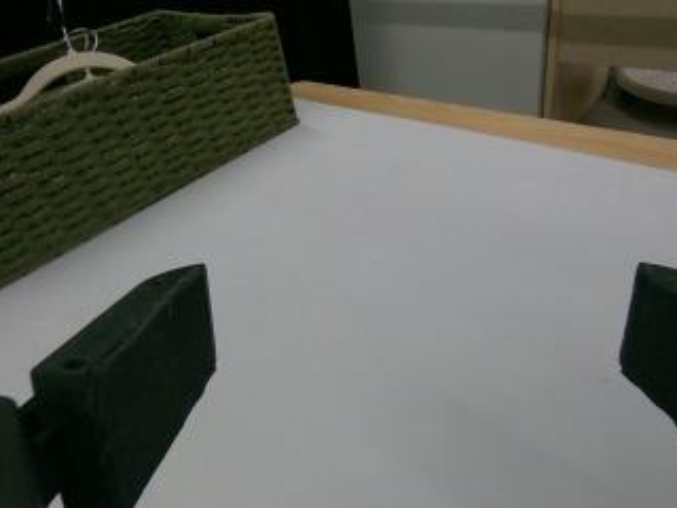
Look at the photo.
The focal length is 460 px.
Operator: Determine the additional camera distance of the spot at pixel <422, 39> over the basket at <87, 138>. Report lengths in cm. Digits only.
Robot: 115.6
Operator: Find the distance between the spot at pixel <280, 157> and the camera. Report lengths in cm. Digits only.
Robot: 49.5
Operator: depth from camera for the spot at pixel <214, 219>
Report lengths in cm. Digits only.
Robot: 42.2
